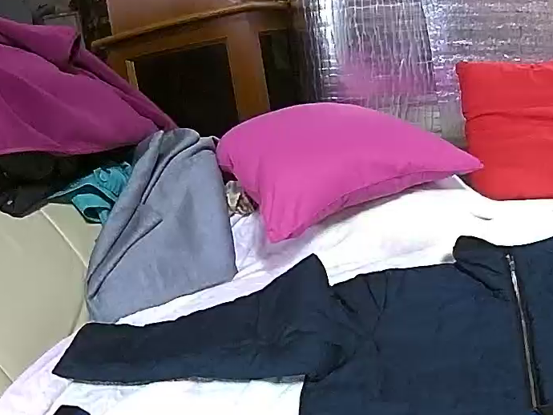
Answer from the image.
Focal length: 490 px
Which way the red pillow @ 543,128 moves to reach the grey garment @ 165,243, left or right in the image: left.
Left/right direction to push the grey garment @ 165,243 to the pink pillow @ 316,160: right.
In this shot, the vertical image direction of the red pillow @ 543,128 with respect to the grey garment @ 165,243 is up.
In this shot, the vertical image direction of the pink pillow @ 316,160 with respect to the grey garment @ 165,243 is up.
